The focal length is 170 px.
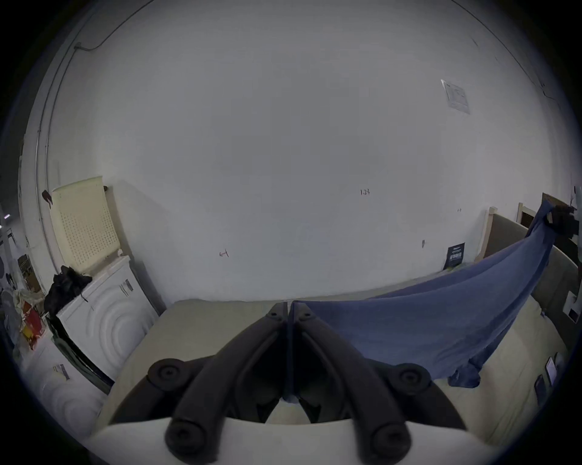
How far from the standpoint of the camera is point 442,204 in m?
0.628

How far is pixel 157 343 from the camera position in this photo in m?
0.518

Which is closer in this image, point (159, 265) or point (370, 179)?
point (370, 179)

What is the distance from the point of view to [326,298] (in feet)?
2.544

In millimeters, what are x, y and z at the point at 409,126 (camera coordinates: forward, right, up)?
(517, 495, 446)

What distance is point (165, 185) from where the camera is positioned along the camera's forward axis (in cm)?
63.1

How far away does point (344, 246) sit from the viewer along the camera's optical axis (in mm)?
713

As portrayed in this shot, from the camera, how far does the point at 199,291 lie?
836mm

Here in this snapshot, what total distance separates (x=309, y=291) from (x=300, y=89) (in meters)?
0.875

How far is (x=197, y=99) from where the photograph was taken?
0.494m

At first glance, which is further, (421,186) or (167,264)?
(167,264)

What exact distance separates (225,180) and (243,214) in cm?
15.5

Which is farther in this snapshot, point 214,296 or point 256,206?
point 214,296

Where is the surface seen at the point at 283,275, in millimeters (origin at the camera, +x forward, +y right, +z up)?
(771, -34, -191)

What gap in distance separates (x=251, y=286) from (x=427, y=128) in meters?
1.118

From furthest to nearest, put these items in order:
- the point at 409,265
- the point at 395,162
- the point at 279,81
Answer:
the point at 409,265
the point at 395,162
the point at 279,81

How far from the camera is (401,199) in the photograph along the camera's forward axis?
63.3cm

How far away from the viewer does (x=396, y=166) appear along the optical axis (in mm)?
584

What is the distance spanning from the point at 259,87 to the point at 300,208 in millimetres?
513

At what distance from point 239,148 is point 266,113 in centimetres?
16.6

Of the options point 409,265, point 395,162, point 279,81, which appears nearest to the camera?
point 279,81

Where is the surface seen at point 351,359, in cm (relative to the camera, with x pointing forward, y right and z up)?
(5.4, 2.4, -5.1)

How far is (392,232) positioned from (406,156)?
341mm
